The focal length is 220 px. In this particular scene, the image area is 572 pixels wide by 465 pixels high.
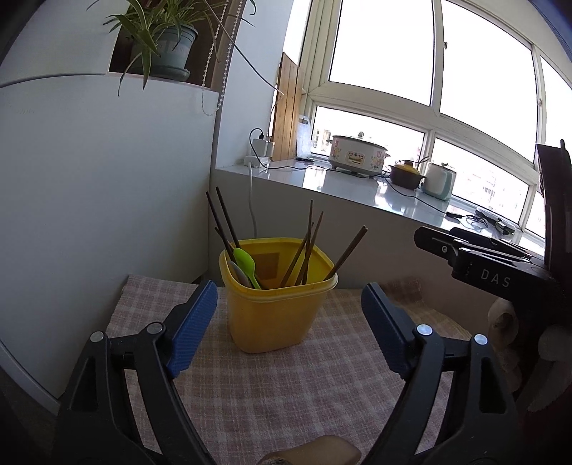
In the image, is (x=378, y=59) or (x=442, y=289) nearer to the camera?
(x=442, y=289)

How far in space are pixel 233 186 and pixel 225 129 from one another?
15.6 centimetres

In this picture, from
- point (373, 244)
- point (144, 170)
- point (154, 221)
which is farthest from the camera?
point (373, 244)

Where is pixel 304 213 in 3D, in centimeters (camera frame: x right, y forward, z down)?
(4.0, 49.3, -2.8)

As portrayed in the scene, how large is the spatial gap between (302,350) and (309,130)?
1101 millimetres

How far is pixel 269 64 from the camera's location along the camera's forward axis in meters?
0.588

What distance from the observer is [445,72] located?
74.2 centimetres

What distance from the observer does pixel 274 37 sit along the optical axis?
540 mm

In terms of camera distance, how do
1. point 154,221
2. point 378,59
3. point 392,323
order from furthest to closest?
1. point 378,59
2. point 154,221
3. point 392,323

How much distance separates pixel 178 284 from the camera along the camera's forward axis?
37.9 cm

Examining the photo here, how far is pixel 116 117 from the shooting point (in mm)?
238

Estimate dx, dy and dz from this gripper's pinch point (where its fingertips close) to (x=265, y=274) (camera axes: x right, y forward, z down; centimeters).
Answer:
(-3.3, 21.6, 4.3)

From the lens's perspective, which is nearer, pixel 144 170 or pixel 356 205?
pixel 144 170

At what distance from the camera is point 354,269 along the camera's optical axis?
497 mm

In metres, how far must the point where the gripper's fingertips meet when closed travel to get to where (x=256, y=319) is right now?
0.137

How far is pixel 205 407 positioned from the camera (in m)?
0.186

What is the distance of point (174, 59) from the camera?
0.948ft

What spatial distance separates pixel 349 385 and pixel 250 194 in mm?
428

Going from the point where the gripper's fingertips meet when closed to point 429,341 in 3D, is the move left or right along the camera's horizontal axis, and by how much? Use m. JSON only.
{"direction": "right", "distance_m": 0.054}

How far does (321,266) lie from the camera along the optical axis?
1.016 ft

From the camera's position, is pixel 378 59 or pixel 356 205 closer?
pixel 356 205

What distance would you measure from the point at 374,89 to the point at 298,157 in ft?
1.886

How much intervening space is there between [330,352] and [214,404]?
0.193 metres

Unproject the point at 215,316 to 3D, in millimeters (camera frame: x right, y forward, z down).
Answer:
(-119, 337, 152)

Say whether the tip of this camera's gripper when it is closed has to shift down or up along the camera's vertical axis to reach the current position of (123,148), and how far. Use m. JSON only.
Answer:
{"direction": "up", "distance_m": 0.163}

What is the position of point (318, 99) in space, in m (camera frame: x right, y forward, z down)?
(0.174, 1.041, -0.682)

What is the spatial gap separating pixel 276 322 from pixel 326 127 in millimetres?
1132
